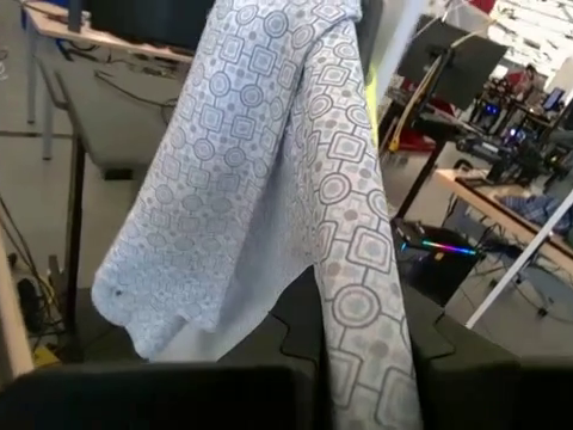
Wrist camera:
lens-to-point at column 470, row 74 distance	7.5 feet
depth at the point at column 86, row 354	4.2 feet
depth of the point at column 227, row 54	0.5 feet
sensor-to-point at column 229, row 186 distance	0.5 feet
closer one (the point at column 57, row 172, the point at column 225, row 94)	The point at column 225, row 94
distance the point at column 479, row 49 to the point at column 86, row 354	8.1 feet
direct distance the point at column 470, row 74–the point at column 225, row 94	8.4 feet
